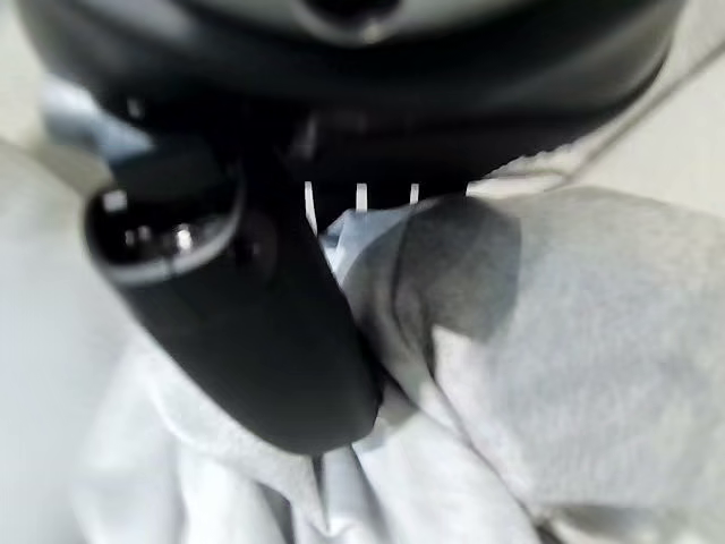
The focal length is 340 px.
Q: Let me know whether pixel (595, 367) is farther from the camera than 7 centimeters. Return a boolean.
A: true
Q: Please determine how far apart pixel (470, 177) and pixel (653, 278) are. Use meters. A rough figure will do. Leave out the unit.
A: 0.06
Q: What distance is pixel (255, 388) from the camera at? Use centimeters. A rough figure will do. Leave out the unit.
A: 7
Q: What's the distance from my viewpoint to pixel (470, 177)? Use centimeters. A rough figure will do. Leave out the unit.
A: 9
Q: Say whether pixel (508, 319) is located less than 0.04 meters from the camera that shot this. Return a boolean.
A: false
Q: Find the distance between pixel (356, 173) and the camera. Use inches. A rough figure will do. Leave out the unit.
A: 3
